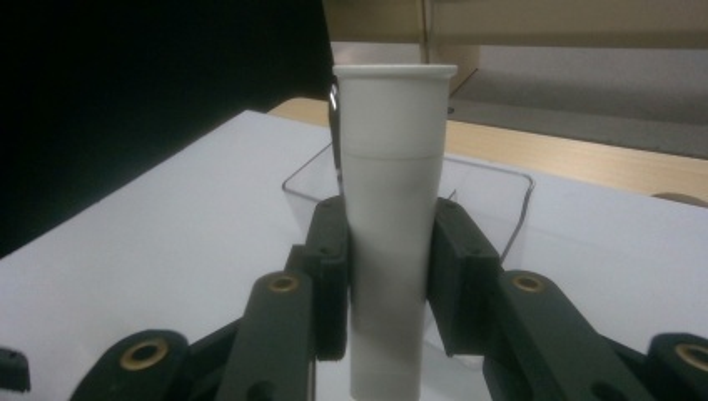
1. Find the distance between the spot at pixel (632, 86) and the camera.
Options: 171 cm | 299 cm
171 cm
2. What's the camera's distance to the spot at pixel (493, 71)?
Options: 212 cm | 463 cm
212 cm
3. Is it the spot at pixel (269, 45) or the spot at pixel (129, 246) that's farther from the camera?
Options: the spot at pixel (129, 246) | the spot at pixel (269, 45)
the spot at pixel (269, 45)
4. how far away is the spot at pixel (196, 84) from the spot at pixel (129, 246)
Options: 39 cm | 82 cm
82 cm
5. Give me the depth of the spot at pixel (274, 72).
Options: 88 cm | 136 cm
136 cm
